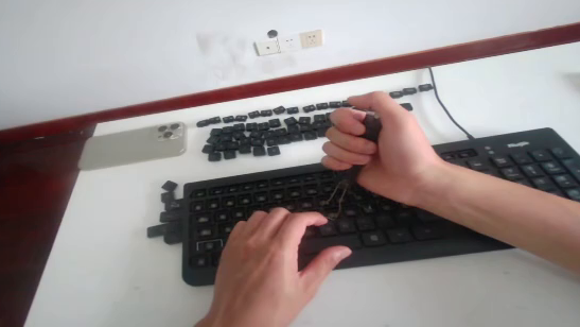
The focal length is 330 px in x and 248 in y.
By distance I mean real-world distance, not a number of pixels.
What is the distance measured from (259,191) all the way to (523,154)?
28.5 cm

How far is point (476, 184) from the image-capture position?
263mm

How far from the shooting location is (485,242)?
0.326 meters

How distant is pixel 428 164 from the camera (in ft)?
0.879

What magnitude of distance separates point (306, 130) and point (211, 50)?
995mm

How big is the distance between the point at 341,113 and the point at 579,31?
155.5 centimetres

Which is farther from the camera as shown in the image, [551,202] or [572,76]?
[572,76]

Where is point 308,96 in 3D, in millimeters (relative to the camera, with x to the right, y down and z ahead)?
(26, -132, 485)

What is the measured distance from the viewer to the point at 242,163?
42.6 cm

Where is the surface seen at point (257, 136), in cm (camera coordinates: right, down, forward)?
(-4.7, -5.0, 44.6)

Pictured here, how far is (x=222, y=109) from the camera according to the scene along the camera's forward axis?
1.615 feet

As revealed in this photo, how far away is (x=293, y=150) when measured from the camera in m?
0.426

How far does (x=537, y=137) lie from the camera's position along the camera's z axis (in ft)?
1.235

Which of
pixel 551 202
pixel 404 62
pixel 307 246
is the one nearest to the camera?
pixel 551 202

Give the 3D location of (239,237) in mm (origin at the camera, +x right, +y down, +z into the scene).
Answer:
(-49, 90, 316)

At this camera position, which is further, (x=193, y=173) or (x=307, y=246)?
(x=193, y=173)

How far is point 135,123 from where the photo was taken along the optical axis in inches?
19.94

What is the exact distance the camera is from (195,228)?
0.373 meters

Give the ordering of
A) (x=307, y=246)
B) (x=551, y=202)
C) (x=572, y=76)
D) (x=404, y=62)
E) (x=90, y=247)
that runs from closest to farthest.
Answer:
(x=551, y=202)
(x=307, y=246)
(x=90, y=247)
(x=572, y=76)
(x=404, y=62)

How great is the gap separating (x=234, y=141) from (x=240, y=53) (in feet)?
3.274

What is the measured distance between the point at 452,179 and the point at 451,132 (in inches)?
6.79

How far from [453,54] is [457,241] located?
1.321 m
